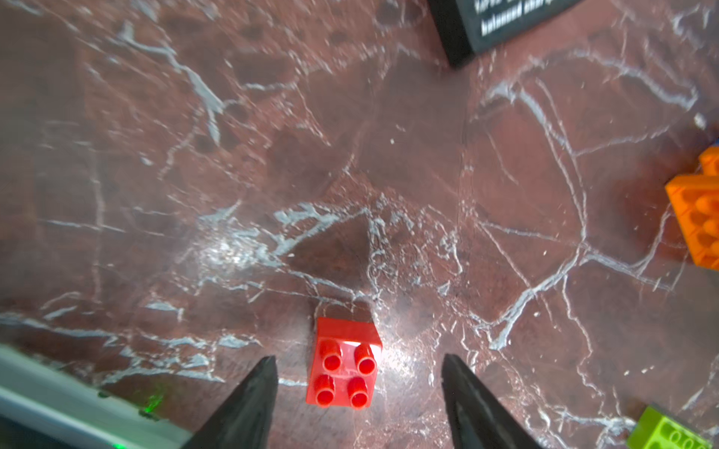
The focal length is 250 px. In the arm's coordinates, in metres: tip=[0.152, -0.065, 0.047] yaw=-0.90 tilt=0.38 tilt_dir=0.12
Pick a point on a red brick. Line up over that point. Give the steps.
Red brick: at (343, 365)
Where the gripper would land: (346, 325)
Error right in the image ≈ -0.002 m
Error up in the image ≈ -0.012 m
Image right, in the arm's axes = (cos(yaw), sin(yaw)) = (cos(-0.90), sin(-0.90)) = (0.622, -0.783)
Image up, in the arm's axes = (-sin(yaw), cos(yaw)) = (0.783, 0.622)
Move = error right × image right + error up × image up = -0.002 × (0.622, -0.783) + (-0.012) × (0.783, 0.622) = (-0.011, -0.006) m
New position = tip + move = (0.152, -0.065) + (-0.011, -0.006) = (0.141, -0.071) m
Distance to move = √((-0.011)² + (-0.006)²) = 0.013 m
Lined up before moving (within 0.02 m)? 0.013 < 0.02, so yes
